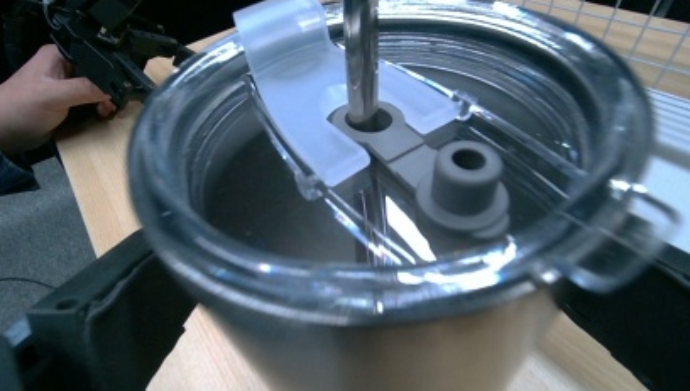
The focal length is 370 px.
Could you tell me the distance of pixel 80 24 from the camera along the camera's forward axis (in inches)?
12.10

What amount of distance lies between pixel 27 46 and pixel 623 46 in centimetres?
59.4

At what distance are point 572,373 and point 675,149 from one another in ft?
0.610

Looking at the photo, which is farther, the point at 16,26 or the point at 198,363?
the point at 16,26

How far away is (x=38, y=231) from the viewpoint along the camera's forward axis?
1161 millimetres

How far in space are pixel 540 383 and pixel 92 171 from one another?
0.372m

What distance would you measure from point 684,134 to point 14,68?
56.9 cm

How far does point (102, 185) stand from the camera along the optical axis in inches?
12.30

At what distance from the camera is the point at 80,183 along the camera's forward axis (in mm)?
316

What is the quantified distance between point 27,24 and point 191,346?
331 millimetres

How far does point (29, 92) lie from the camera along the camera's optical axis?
1.027ft

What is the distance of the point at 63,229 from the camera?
3.802 feet

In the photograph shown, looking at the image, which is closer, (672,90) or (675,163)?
(675,163)

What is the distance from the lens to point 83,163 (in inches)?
13.19

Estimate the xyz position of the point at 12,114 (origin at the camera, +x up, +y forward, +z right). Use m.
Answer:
(0.070, 0.317, -0.288)

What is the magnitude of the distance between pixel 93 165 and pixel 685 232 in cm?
44.6

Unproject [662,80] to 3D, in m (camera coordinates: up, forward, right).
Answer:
(0.105, 0.335, 0.290)

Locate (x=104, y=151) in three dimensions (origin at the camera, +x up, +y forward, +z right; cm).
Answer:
(4.2, 34.6, -22.9)

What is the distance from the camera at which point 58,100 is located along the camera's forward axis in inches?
12.45

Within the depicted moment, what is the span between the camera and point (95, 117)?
38.6cm
